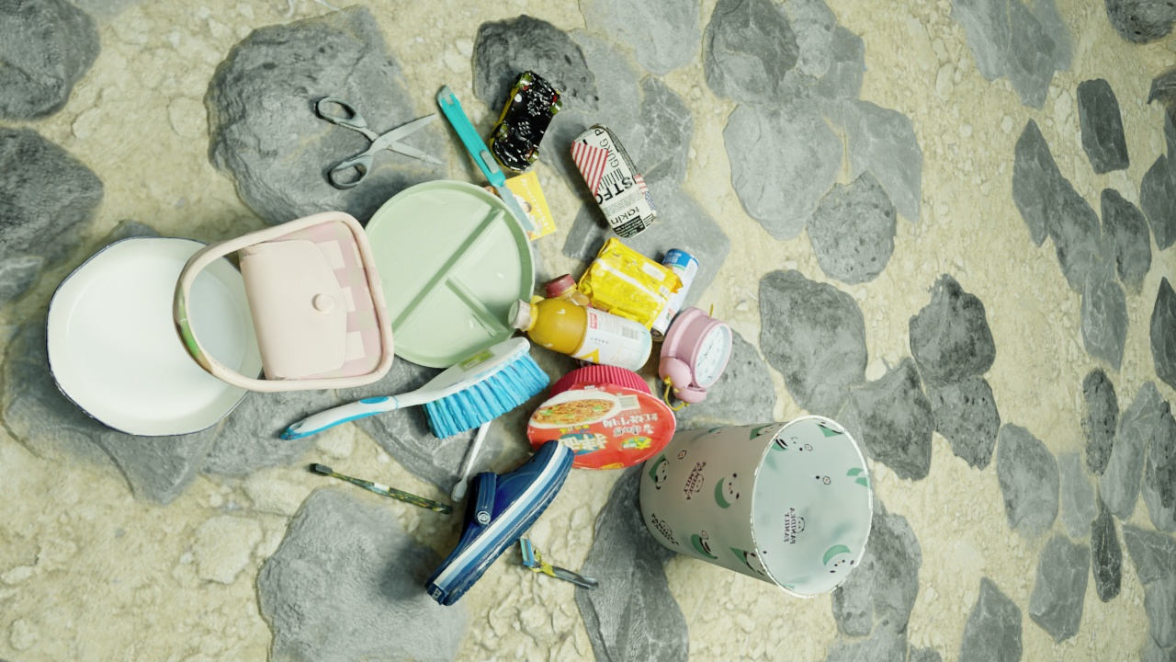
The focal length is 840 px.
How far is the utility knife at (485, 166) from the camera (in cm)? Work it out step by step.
Opposite edges: (440, 89), (531, 236)
True size across the view: about 22.4 cm
Size in the image = sqrt((531 - 440)^2 + (236 - 89)^2) = 173 px
Depth = focal length * true size / size in the image = 840 * 22.4 / 173 = 108.8 cm
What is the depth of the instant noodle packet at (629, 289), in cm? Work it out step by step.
Opposite edges: (591, 264), (665, 307)
True size across the view: about 12.1 cm
Size in the image = sqrt((665 - 591)^2 + (307 - 264)^2) = 86 px
Depth = focal length * true size / size in the image = 840 * 12.1 / 86 = 118.2 cm
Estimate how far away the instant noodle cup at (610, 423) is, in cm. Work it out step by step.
Opposite edges: (529, 419), (676, 419)
True size across the view: about 19.3 cm
Size in the image = 676 - 529 = 147 px
Depth = focal length * true size / size in the image = 840 * 19.3 / 147 = 110.3 cm
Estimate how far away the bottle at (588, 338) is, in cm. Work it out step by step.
Opposite edges: (509, 309), (650, 354)
True size across the view: about 18.9 cm
Size in the image = sqrt((650 - 509)^2 + (354 - 309)^2) = 148 px
Depth = focal length * true size / size in the image = 840 * 18.9 / 148 = 107.3 cm
